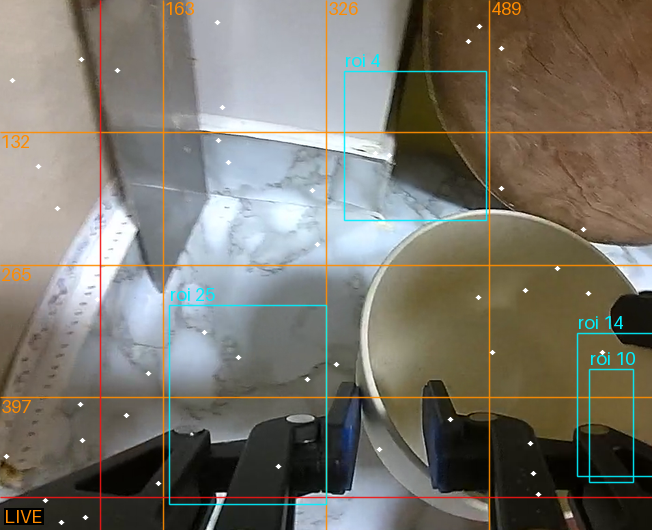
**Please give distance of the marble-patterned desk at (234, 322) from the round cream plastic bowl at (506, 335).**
approx. 6.5 inches

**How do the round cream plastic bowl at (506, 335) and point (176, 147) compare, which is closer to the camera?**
the round cream plastic bowl at (506, 335)

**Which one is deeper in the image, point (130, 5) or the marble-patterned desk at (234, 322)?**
the marble-patterned desk at (234, 322)

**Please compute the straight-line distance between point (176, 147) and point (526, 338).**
approx. 8.8 inches

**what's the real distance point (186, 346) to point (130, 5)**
approx. 7.4 inches

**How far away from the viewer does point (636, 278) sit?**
approx. 14.1 inches

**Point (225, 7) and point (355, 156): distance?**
approx. 5.1 inches

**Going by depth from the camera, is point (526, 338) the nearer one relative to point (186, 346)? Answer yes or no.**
yes

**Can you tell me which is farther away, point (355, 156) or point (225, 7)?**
point (355, 156)

